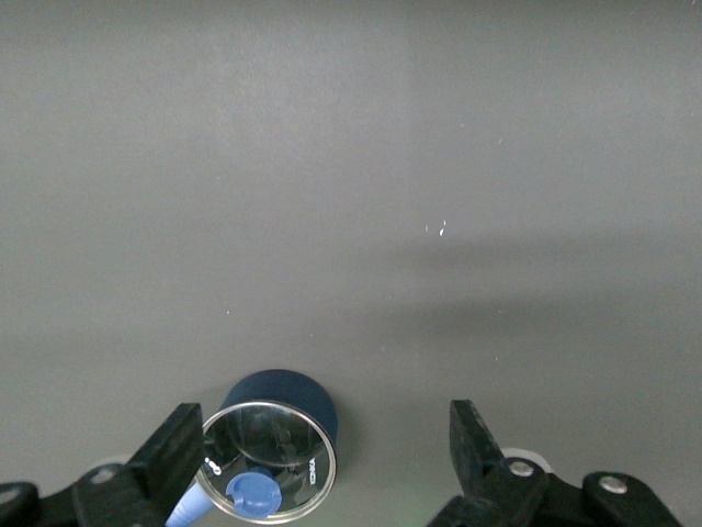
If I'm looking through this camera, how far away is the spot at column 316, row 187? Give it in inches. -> About 19.6 inches.
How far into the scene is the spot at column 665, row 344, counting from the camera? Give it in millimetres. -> About 537 millimetres.
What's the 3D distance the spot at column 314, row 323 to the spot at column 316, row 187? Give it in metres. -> About 0.172 metres.
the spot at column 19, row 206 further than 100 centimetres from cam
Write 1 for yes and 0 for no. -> 0
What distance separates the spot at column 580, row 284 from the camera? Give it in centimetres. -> About 52.0 centimetres.
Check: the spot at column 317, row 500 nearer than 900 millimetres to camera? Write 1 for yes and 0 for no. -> 1
